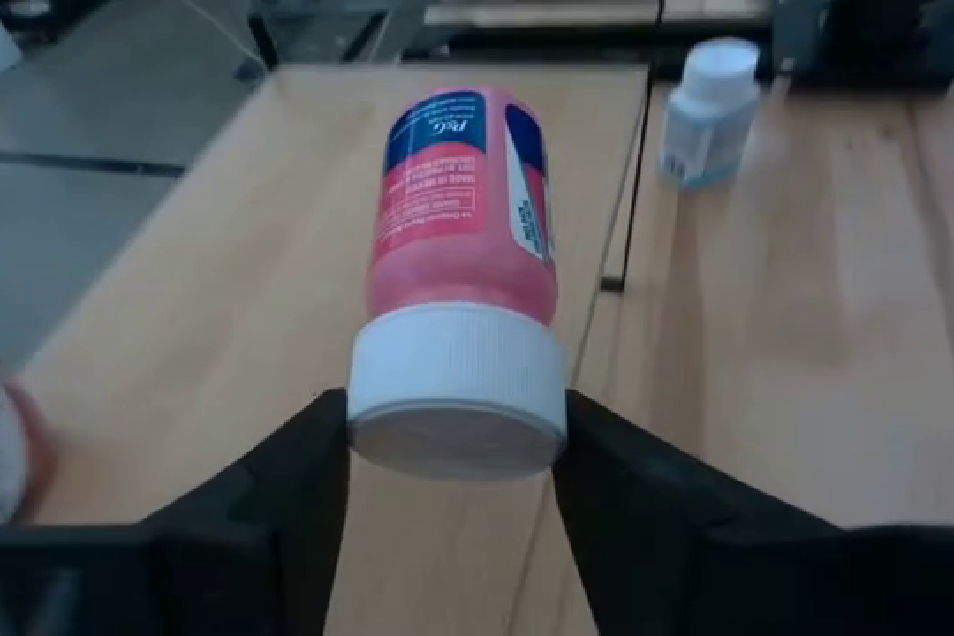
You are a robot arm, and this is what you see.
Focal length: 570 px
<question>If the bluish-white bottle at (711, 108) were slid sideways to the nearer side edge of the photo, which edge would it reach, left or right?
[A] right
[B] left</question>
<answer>[A]</answer>
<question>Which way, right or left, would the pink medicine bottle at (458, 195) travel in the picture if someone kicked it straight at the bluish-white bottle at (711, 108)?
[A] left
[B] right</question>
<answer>[B]</answer>
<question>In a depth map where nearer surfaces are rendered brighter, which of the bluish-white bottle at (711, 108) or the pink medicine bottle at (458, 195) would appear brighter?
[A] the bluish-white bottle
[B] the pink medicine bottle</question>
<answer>[B]</answer>
